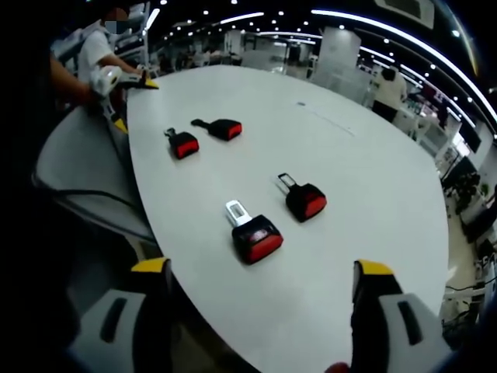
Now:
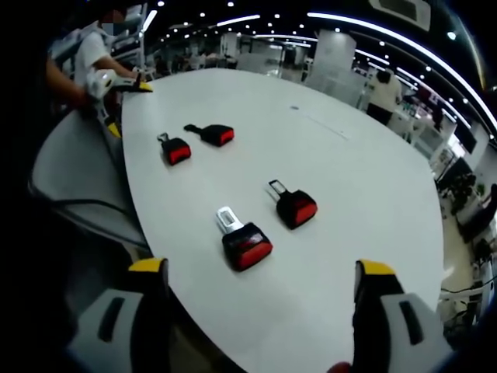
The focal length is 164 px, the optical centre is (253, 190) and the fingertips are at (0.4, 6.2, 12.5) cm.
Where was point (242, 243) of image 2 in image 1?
[252, 236]
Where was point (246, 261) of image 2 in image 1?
[256, 254]
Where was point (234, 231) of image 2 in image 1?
[243, 224]
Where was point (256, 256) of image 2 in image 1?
[266, 248]
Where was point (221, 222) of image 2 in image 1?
[231, 215]
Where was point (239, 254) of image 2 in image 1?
[249, 247]
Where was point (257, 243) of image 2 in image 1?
[267, 236]
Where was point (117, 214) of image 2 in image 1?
[123, 207]
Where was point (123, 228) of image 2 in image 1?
[128, 222]
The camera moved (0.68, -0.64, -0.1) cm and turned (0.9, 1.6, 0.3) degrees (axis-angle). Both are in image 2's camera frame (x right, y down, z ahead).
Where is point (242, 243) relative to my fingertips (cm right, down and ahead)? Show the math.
In image 1: (252, 236)
Lens distortion: small
Without the rotation = (252, 236) rotated by (-0.9, -1.6, -0.3) degrees = (248, 239)
Parallax in x = 248 - 242 = 6 px, too small to triangulate
Estimated depth: about 18.2 cm
Right of the camera: about -1.3 cm
Down from the camera: about 6.2 cm
Offset = (right, down, depth) - fingertips = (-1.3, 6.2, 18.2) - (0.4, 6.2, 12.5) = (-1.7, 0.0, 5.7) cm
If I closed now, would that point be between the fingertips? no
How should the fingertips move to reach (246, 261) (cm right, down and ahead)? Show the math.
In image 1: (256, 254)
Lens distortion: small
Without the rotation = (256, 254) rotated by (-0.9, -1.6, -0.3) degrees = (252, 257)
Parallax in x = 252 - 246 = 6 px, too small to triangulate
Estimated depth: about 17.7 cm
Right of the camera: about -0.8 cm
Down from the camera: about 8.2 cm
Offset = (right, down, depth) - fingertips = (-0.8, 8.2, 17.7) - (0.4, 6.2, 12.5) = (-1.2, 2.0, 5.2) cm
If I closed now, would that point be between the fingertips? no
